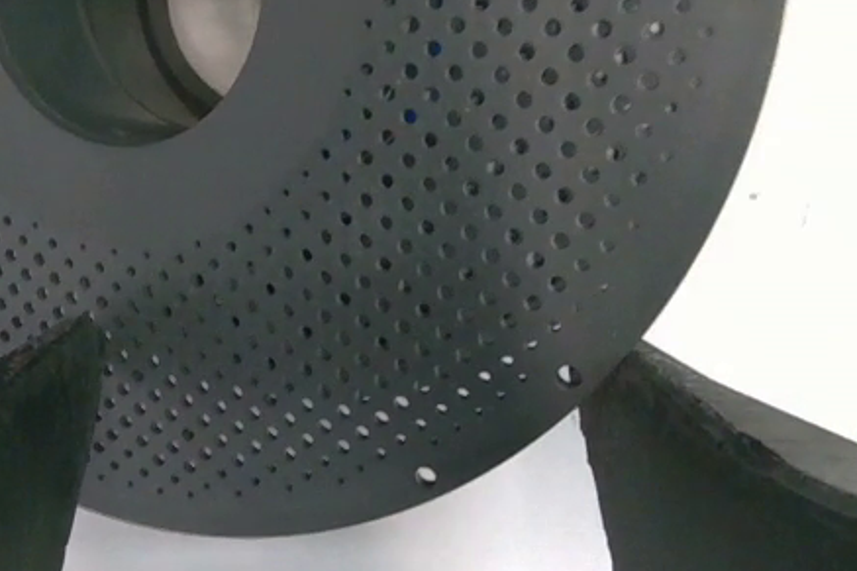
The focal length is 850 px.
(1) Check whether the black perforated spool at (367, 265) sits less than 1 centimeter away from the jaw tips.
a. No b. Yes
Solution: a
